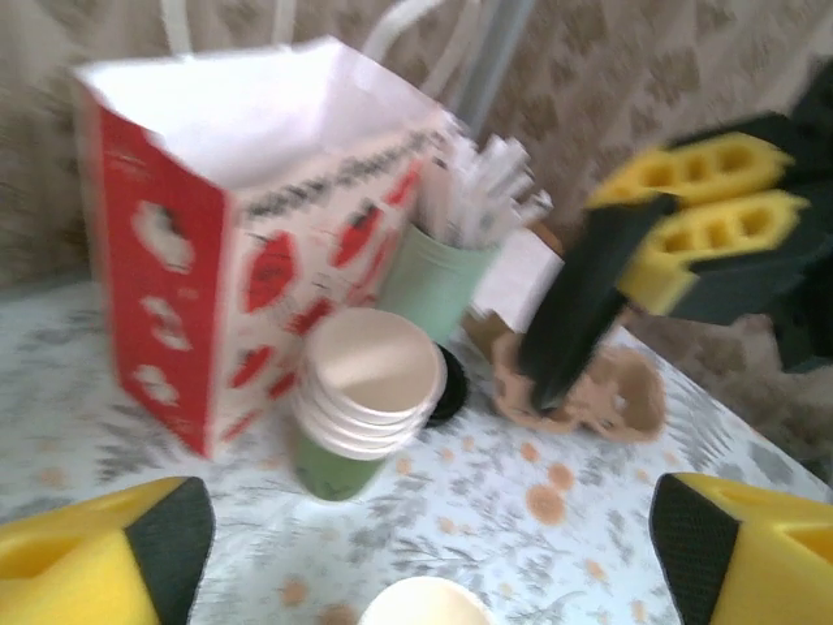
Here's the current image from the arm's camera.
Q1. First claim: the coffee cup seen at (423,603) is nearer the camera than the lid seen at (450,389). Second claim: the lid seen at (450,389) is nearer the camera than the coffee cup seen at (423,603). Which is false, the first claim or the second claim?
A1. the second claim

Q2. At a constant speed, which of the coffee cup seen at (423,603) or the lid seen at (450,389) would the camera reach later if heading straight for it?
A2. the lid

